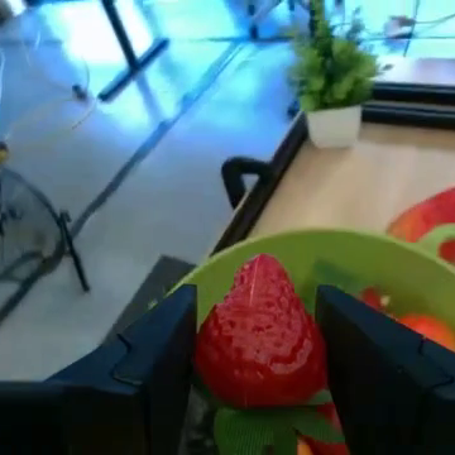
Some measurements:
Q1. Which one is closer to the lens, the green colander at (429,288) or the red strawberry at (259,354), in this image?
A1. The red strawberry

Q2. 4 centimetres of clearance, enough for the red strawberry at (259,354)? (Y/N)
A2. Y

Q3. Give the 3D distance separating the green colander at (429,288) and the red strawberry at (259,354).
A3. 12.1 centimetres

